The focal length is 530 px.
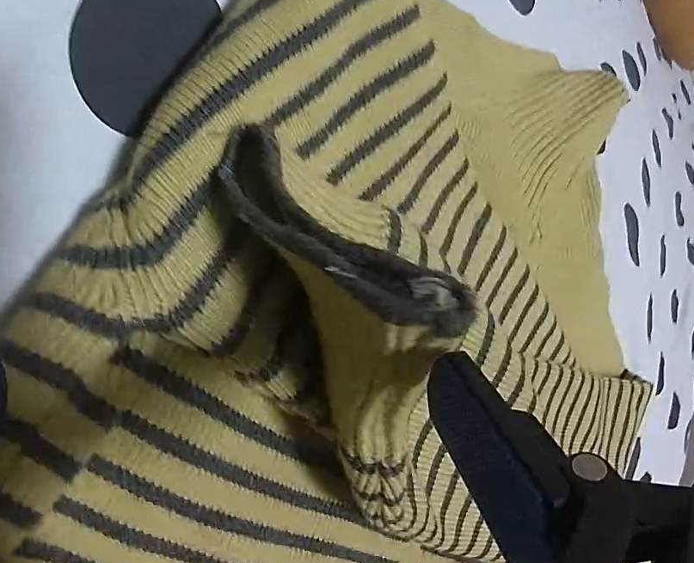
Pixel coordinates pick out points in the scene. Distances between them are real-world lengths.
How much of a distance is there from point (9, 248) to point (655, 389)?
76.4 centimetres

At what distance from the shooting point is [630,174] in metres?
0.549

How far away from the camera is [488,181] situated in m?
0.285

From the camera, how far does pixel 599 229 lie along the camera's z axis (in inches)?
16.25

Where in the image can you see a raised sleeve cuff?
(340, 246)

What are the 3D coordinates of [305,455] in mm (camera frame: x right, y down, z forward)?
(-14, 69, 201)

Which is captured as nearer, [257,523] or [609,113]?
[257,523]

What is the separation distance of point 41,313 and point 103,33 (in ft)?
0.300

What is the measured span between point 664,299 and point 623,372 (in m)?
0.324

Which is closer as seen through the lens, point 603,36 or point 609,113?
point 609,113

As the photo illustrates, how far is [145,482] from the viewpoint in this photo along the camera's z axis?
0.153 meters

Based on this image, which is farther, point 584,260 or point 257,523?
point 584,260

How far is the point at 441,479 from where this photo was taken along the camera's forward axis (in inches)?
8.83

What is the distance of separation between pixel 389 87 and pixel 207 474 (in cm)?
16.2

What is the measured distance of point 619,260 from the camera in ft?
1.577

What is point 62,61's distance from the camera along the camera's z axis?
0.134 metres

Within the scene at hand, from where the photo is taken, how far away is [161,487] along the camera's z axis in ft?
0.516

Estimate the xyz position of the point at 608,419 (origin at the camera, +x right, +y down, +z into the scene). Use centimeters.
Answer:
(23.7, 12.7, 42.1)
